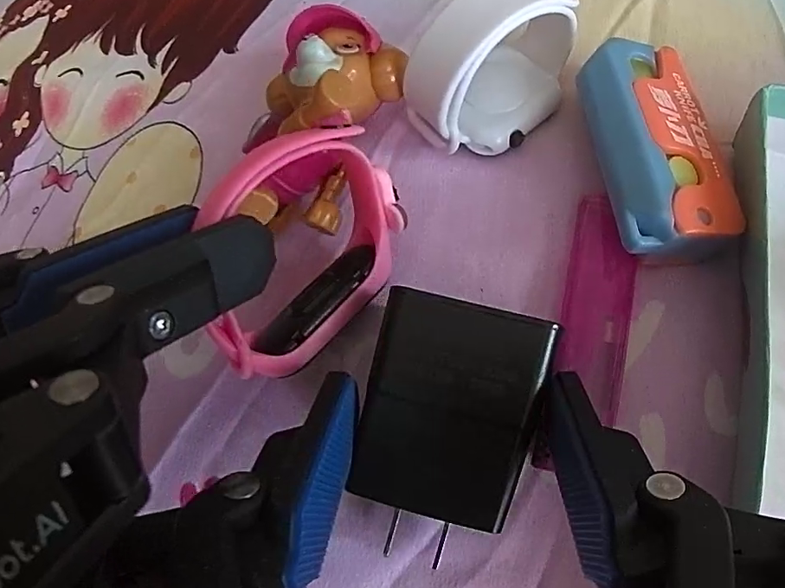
### check: width of the black charger < 2 centimeters?
a: No
b: Yes
a

### Of the pink ruler and the black charger, which sits deeper in the scene?
a: the black charger
b: the pink ruler
b

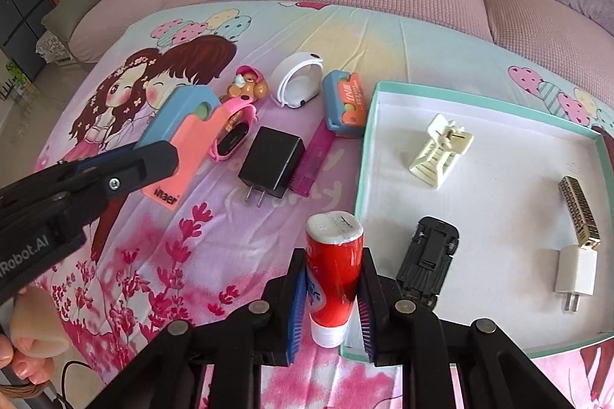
### Of the toy dog and the cream hair clip, which sits deeper in the scene?
a: the cream hair clip
b: the toy dog
b

